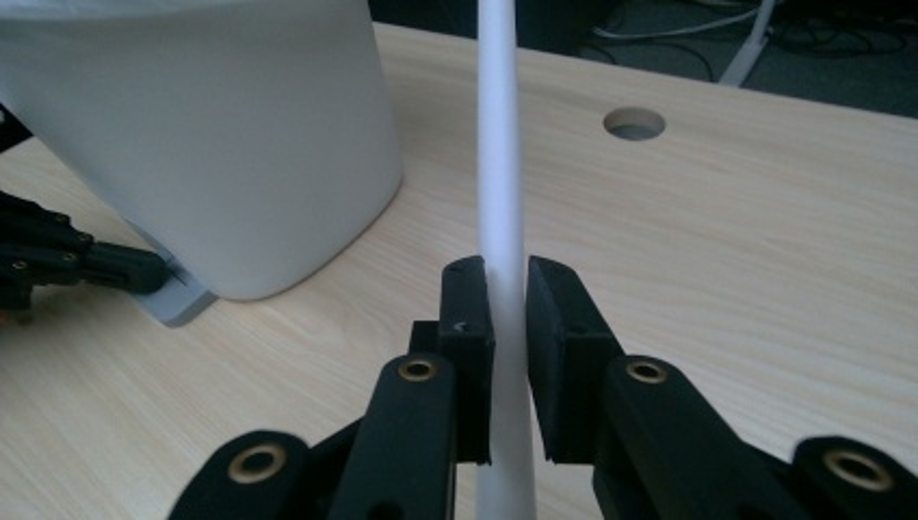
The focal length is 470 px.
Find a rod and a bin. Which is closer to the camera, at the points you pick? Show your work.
Rod: pixel (503, 185), depth ≈ 12.3 cm
Bin: pixel (217, 141), depth ≈ 22.6 cm
Comparison: 12.3 < 22.6
Closer to the camera: rod
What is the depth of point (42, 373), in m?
0.293
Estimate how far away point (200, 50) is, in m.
0.197
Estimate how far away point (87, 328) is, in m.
0.313
